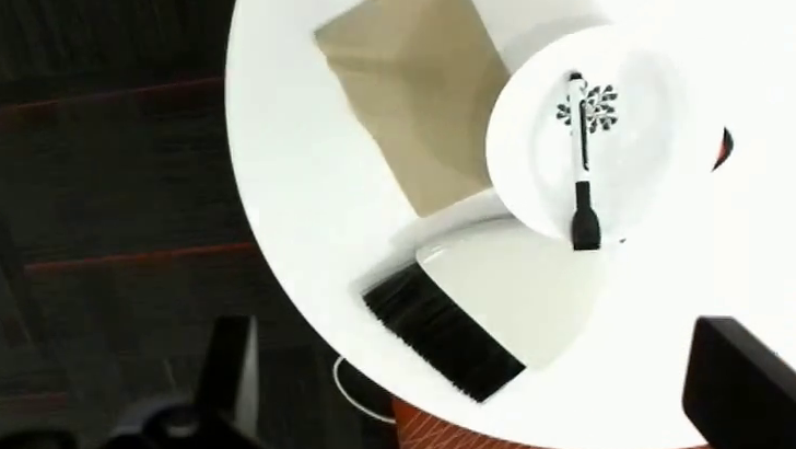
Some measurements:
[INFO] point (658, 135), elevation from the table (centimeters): 2.2
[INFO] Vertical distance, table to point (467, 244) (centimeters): 2.1
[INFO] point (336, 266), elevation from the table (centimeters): 0.0
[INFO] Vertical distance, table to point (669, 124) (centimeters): 2.9
